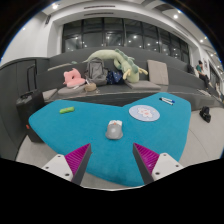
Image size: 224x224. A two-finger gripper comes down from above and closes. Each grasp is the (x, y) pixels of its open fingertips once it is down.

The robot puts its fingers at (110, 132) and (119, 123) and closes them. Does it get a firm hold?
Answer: No

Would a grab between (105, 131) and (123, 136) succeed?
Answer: Yes

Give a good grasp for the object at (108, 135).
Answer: [[105, 129], [123, 130]]

